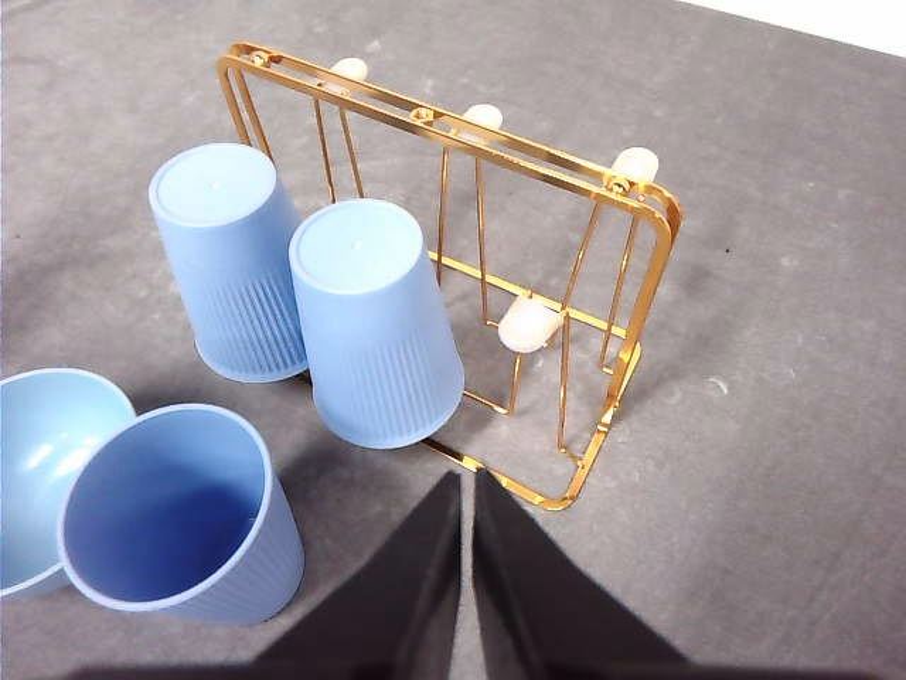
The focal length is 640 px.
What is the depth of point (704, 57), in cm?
57.1
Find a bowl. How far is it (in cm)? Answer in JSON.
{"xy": [58, 411], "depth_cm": 36.2}
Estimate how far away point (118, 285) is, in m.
0.457
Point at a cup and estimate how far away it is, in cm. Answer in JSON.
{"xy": [177, 524], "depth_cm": 31.9}
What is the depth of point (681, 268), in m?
0.440
